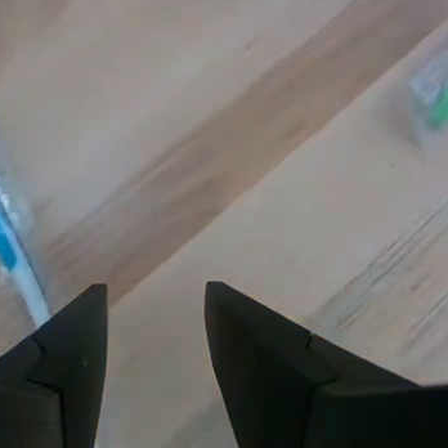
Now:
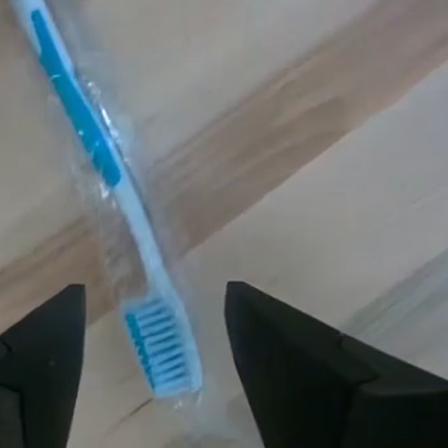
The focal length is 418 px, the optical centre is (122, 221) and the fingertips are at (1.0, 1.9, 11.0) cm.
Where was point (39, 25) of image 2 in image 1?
out of view
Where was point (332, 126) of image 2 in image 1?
[210, 205]
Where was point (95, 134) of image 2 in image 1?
out of view
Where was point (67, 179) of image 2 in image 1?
out of view
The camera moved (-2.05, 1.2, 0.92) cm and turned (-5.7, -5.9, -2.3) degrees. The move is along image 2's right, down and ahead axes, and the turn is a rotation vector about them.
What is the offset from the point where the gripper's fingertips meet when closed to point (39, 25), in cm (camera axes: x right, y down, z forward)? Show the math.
Same point in image 1: out of view, so can't triangulate
Estimated depth ~ 13.6 cm
Right of the camera = (x - centre x) * depth / focal length = (39 - 122) * 13.6 / 418 = -2.7 cm
Down from the camera = (y - centre y) * depth / focal length = (25 - 221) * 13.6 / 418 = -6.4 cm
Offset = (right, down, depth) - fingertips = (-2.7, -6.4, 13.6) - (1.0, 1.9, 11.0) = (-3.7, -8.3, 2.6) cm
Would closing now pinch that exact spot? no
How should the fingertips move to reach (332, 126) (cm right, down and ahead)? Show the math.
Same point in image 1: (210, 205)
Lens distortion: small
With the camera's turn undone = (210, 205) rotated by (5.7, 5.9, 2.3) degrees = (259, 167)
Disparity in x = 259 - 332 = -73 px
Pixels from centre = 259 - 122 = 137 px
Depth = (focal length * move right - pixels from centre * move ahead) / disparity = (418 * (-2.05) - 137 * 0.92) / (-73) = (-856.9 - 126.04) / (-73) = -982.94 / (-73) = 13.5 cm
Right of the camera = (x - centre x) * depth / focal length = (332 - 122) * 13.5 / 418 = 6.8 cm
Down from the camera = (y - centre y) * depth / focal length = (126 - 221) * 13.5 / 418 = -3.1 cm
Offset = (right, down, depth) - fingertips = (6.8, -3.1, 13.5) - (1.0, 1.9, 11.0) = (5.8, -5.0, 2.5) cm
Would closing now pinch that exact spot? no
